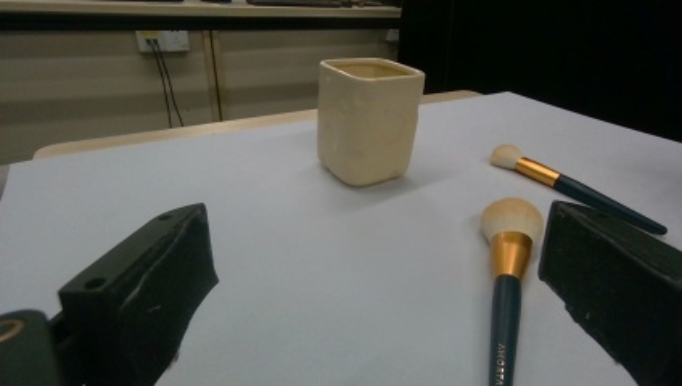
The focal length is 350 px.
depth reading for point column 60, row 205 (millimetres)	298
cup (x, y)	column 370, row 121
wall socket position in the image	column 163, row 39
